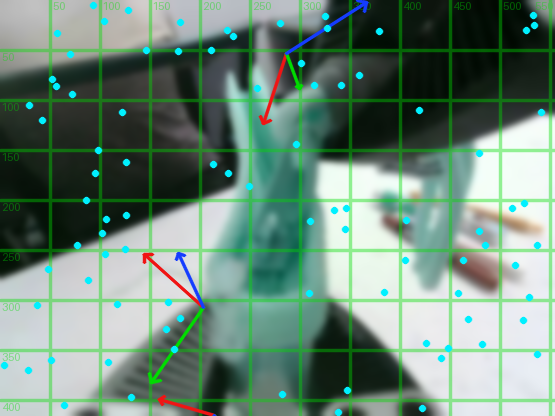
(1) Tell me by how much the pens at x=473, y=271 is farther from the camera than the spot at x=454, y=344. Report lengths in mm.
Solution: 44 mm
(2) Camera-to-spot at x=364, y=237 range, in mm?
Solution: 414 mm
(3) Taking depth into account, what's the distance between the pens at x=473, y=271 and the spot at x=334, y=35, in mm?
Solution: 285 mm
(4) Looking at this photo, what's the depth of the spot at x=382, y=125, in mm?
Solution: 91 mm
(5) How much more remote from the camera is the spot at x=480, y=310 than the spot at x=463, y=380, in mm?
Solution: 43 mm
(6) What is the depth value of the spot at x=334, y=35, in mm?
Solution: 115 mm
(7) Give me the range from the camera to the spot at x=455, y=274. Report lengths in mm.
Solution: 346 mm
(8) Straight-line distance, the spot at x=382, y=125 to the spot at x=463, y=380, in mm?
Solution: 244 mm
